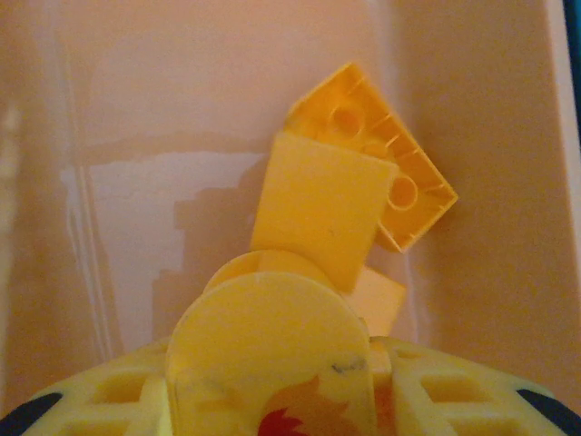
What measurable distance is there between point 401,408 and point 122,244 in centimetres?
10.4

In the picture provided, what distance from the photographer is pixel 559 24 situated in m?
0.09

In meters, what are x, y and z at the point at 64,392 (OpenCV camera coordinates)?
(-0.040, 0.031, 0.063)

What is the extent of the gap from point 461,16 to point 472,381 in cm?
11.0

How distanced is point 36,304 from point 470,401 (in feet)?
0.40

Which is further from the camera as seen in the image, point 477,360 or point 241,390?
point 477,360

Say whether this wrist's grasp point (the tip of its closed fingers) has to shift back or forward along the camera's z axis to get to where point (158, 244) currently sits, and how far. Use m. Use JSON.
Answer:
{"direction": "forward", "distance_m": 0.037}

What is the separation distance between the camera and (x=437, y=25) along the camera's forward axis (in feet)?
0.41

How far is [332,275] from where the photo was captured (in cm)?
10.3

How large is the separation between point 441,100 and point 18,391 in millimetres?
164

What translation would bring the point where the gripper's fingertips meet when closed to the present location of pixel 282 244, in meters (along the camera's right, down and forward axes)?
(-0.002, -0.028, 0.008)

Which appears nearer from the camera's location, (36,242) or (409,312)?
(36,242)

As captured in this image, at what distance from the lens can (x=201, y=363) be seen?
75mm

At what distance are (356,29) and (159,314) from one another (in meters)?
0.14

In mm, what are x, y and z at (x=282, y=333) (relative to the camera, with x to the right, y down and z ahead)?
(-1, 25, 76)

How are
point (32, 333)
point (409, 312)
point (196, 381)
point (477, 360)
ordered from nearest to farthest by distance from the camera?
point (196, 381), point (32, 333), point (477, 360), point (409, 312)

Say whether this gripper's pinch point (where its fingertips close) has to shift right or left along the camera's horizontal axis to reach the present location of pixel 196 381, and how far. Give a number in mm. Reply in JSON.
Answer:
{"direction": "left", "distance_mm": 19}

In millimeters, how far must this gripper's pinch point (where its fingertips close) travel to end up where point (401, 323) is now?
76

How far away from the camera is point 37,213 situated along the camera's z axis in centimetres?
11.6

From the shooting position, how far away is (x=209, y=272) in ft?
0.44

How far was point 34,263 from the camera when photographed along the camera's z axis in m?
0.11

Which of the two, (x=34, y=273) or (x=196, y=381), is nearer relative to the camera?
(x=196, y=381)

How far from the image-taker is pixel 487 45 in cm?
10.9

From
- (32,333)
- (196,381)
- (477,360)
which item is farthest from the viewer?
(477,360)

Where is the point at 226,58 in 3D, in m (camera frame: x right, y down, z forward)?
(-0.023, -0.063, 0.138)

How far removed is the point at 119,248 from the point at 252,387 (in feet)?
0.26

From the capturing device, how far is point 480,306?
4.95 inches
